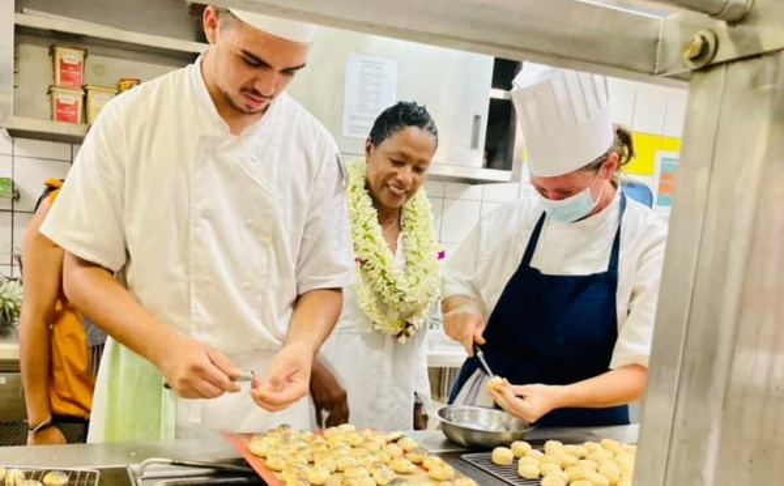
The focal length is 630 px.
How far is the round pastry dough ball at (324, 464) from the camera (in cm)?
102.9
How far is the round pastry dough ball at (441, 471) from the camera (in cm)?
104.5
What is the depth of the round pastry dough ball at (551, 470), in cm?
109.5
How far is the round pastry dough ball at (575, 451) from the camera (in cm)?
119.6
